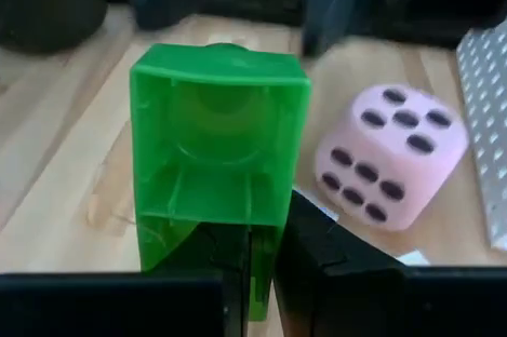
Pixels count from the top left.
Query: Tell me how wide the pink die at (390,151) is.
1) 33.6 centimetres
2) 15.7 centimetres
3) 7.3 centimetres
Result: 3) 7.3 centimetres
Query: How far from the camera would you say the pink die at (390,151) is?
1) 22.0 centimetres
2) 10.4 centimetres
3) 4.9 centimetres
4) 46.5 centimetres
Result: 1) 22.0 centimetres
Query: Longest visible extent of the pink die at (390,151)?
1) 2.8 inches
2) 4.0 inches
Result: 2) 4.0 inches
